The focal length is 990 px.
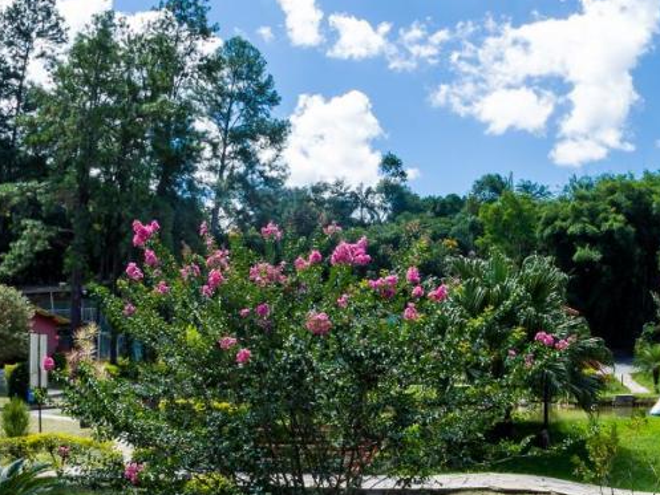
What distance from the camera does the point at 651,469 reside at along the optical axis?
1542 centimetres

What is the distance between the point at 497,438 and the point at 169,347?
9437 millimetres

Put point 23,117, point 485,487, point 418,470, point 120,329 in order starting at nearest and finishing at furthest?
point 418,470 < point 120,329 < point 485,487 < point 23,117

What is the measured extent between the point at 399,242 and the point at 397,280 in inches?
1977

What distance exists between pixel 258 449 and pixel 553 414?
522 inches

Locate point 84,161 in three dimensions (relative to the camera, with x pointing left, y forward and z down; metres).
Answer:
(8.54, 37.70, -2.91)

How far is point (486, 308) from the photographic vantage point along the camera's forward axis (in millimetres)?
16284

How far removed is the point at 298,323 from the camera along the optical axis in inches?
323

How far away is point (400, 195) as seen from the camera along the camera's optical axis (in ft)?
248

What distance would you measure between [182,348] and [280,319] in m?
0.84

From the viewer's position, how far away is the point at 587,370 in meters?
16.7

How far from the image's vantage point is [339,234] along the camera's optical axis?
10.0m

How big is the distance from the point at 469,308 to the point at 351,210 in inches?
2109

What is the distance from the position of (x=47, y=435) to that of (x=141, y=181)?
23586 millimetres

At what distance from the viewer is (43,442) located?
575 inches

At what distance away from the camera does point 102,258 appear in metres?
39.3

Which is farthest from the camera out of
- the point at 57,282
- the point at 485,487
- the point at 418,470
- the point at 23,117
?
the point at 57,282

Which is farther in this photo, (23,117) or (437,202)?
(437,202)

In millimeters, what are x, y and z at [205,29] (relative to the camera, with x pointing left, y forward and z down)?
(5318, 47177, -9521)

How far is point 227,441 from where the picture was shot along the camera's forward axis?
25.4ft

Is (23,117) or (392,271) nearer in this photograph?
(392,271)

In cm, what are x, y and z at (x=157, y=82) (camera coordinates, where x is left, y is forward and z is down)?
(621, 3936, -596)
